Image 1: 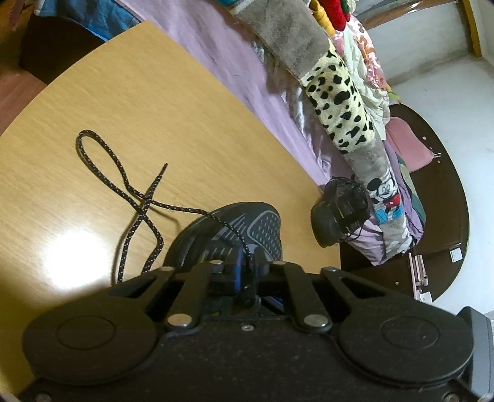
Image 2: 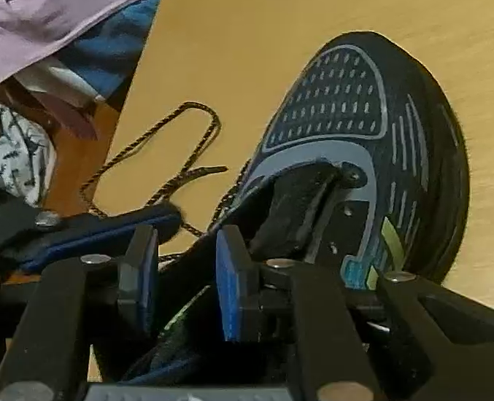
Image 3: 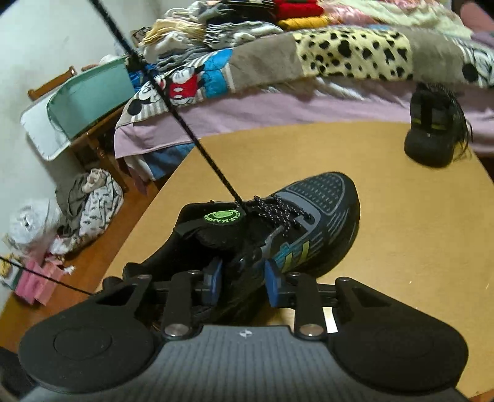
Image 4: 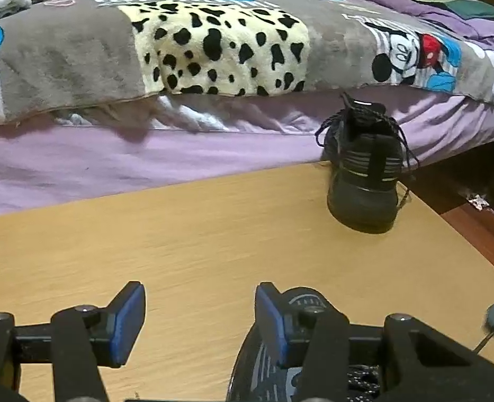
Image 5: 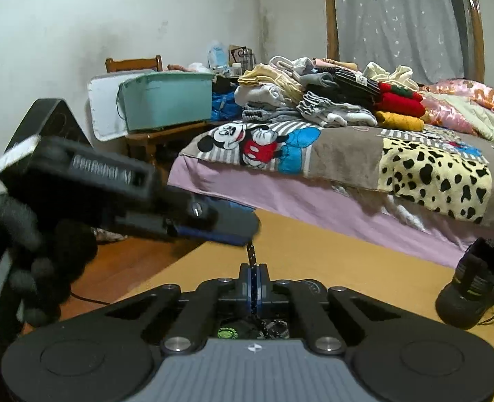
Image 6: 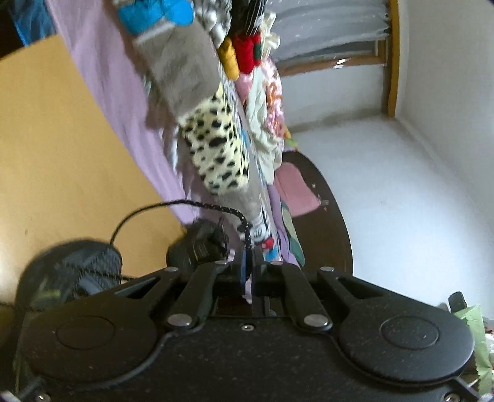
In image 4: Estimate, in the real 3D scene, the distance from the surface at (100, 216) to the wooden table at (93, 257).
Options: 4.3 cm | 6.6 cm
6.6 cm
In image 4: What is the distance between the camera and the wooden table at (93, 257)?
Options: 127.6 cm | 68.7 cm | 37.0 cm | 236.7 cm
37.0 cm
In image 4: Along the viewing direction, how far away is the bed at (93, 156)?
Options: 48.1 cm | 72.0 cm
48.1 cm
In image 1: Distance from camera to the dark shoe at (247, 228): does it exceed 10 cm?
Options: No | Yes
Yes
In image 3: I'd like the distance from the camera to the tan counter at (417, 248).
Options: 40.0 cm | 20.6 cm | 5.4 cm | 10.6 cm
20.6 cm
